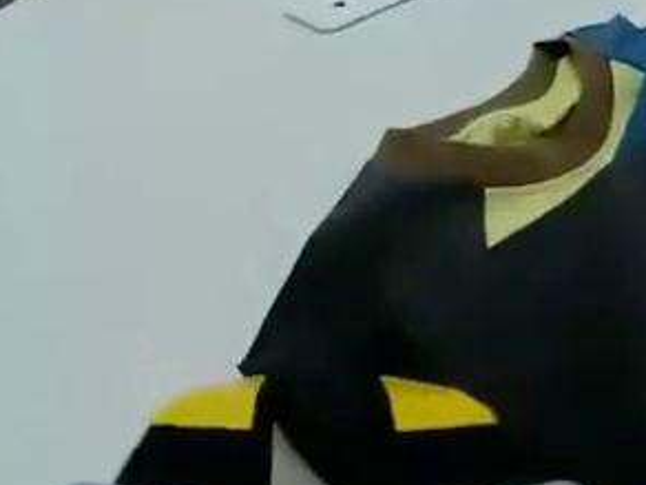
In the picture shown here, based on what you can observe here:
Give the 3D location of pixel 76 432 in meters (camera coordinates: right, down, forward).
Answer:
(-0.083, 0.067, 0.136)

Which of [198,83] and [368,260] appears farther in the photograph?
[198,83]

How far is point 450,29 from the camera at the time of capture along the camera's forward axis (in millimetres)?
267

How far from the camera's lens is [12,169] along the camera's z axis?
243 millimetres

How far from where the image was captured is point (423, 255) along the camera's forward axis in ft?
0.512

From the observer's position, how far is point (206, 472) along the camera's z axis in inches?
3.12

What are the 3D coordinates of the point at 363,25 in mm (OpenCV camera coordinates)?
(28, -142, 285)

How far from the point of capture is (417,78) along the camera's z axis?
23.5 cm

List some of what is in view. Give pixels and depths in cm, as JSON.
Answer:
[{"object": "white table", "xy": [34, 242], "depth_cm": 19.8}, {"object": "brown collar", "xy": [507, 133], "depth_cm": 18.6}, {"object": "dark panel", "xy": [609, 308], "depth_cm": 13.1}]

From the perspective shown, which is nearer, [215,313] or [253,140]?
[215,313]

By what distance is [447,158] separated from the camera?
0.180 meters

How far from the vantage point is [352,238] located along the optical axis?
0.533ft

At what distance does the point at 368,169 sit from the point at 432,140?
3.1 centimetres

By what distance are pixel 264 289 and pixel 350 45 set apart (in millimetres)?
175

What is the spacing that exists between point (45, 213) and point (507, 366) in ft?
0.714

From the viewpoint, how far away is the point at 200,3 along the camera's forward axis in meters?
0.362

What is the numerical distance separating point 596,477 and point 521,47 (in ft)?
0.768

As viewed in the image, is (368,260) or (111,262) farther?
(111,262)
